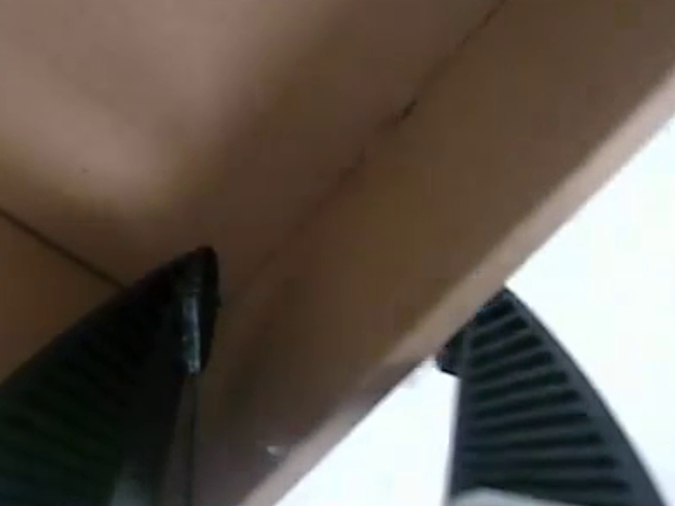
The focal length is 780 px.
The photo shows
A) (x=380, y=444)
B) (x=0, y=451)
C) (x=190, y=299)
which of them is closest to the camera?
(x=0, y=451)

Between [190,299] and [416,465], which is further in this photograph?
[416,465]

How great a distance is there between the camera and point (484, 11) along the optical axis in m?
0.14

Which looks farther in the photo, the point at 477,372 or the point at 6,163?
the point at 6,163

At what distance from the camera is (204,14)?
13.7cm

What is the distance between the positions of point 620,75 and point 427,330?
0.132 ft

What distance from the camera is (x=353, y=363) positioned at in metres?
0.12

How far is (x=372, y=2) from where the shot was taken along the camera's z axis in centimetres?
13.8

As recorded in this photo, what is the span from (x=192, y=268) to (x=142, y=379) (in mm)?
30

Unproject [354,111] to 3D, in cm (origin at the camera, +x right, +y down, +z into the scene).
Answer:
(0.3, -2.7, 14.8)

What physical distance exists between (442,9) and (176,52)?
0.161 ft

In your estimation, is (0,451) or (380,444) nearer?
(0,451)

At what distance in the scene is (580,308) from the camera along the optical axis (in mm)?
162

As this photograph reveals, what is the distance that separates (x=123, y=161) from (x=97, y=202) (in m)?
0.01

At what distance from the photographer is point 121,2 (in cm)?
13.5

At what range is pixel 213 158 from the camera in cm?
15.1

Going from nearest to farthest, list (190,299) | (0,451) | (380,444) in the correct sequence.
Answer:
1. (0,451)
2. (190,299)
3. (380,444)

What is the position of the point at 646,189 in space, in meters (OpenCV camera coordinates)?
(0.057, -0.012, 0.151)

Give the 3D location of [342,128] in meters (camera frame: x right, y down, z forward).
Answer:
(0.001, -0.024, 0.149)

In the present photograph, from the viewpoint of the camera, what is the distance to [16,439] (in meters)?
0.09

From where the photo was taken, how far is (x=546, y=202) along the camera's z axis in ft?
0.32

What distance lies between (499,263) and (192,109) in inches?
2.86
